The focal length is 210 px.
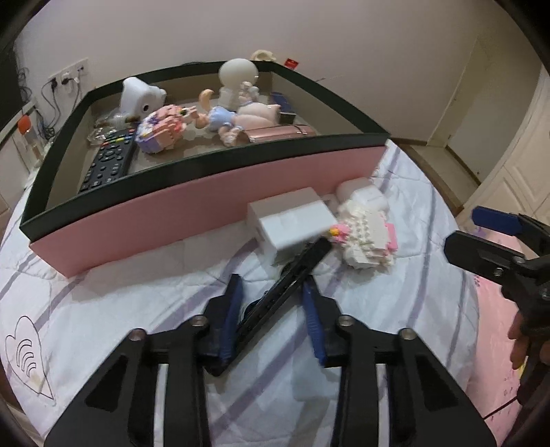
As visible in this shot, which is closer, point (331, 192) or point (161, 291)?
point (161, 291)

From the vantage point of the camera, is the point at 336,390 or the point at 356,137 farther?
the point at 356,137

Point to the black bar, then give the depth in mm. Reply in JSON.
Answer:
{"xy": [285, 295], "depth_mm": 111}

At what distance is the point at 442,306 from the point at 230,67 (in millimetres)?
321

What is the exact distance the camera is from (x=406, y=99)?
144.3 centimetres

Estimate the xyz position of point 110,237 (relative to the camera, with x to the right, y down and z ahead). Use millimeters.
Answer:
(-90, 6, 96)

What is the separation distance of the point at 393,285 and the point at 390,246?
0.030 m

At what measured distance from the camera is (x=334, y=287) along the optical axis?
0.127 metres

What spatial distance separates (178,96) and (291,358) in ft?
1.041

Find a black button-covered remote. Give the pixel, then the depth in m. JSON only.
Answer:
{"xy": [108, 161], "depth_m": 0.139}

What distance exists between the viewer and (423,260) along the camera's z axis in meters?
0.149

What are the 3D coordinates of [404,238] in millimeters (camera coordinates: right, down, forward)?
(119, 11, 160)

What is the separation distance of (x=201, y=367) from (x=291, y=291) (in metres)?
0.065

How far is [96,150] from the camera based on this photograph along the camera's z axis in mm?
166

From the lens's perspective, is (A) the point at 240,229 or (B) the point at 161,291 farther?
(A) the point at 240,229

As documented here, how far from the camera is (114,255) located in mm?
108

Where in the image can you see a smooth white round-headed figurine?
(237, 82)

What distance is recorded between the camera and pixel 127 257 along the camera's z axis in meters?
0.114

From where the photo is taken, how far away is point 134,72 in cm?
64.7

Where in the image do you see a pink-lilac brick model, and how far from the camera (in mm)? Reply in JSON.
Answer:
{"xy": [161, 127], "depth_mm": 149}

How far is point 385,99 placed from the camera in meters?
1.385

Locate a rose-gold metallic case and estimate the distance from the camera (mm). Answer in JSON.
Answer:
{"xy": [278, 132], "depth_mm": 133}
